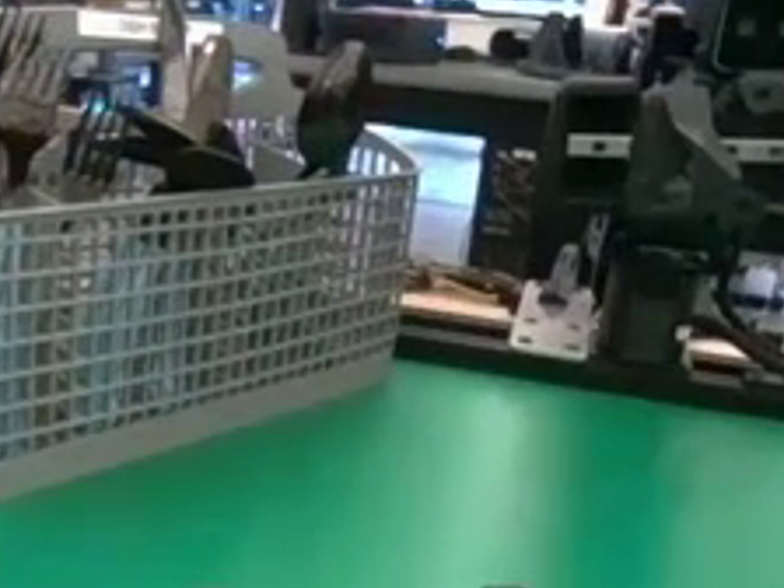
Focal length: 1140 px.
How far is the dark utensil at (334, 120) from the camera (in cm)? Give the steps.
Actual span ≈ 6.3 cm
Edges: (334, 54), (334, 173)
Span in the image = 173 − 54 = 119 px
Depth = focal length × actual span / span in the image = 1140 × 6.3 / 119 = 60.4 cm
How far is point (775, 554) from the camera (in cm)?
51.7
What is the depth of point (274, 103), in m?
0.629
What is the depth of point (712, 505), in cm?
56.2
